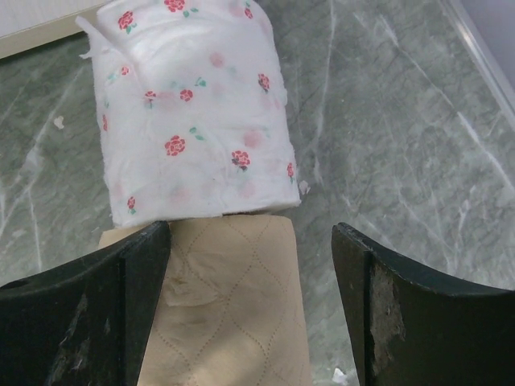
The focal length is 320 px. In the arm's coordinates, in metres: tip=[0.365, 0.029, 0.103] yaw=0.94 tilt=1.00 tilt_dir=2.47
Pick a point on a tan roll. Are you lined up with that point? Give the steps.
Tan roll: pixel (229, 326)
Going straight down, the gripper lands at: (257, 226)
Offset right in the picture ≈ -0.011 m
Offset up in the picture ≈ -0.044 m
Picture right, in the arm's axes = (cos(yaw), sin(yaw)) = (cos(0.94), sin(0.94)) = (0.590, 0.808)
Picture up, in the arm's axes = (-sin(yaw), cos(yaw)) = (-0.808, 0.590)
Move = offset right * picture right + offset up * picture up = -0.011 * (0.590, 0.808) + (-0.044) * (-0.808, 0.590) = (0.029, -0.035) m
Goal = tip + move = (0.365, 0.029) + (0.029, -0.035) = (0.394, -0.006) m
Distance to move = sqrt(0.029^2 + (-0.035)^2) = 0.045 m
Lined up (within 0.02 m)? 0.045 >= 0.02, so no
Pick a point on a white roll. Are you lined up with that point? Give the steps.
White roll: pixel (190, 92)
Going straight down, the gripper lands at: (257, 226)
Offset right in the picture ≈ -0.032 m
Offset up in the picture ≈ 0.063 m
Picture right, in the arm's axes = (cos(yaw), sin(yaw)) = (cos(0.94), sin(0.94)) = (0.590, 0.808)
Picture up, in the arm's axes = (-sin(yaw), cos(yaw)) = (-0.808, 0.590)
Move = offset right * picture right + offset up * picture up = -0.032 * (0.590, 0.808) + 0.063 * (-0.808, 0.590) = (-0.070, 0.011) m
Goal = tip + move = (0.365, 0.029) + (-0.070, 0.011) = (0.295, 0.040) m
Distance to move = sqrt((-0.070)^2 + 0.011^2) = 0.071 m
Lined up (within 0.02 m)? 0.071 >= 0.02, so no
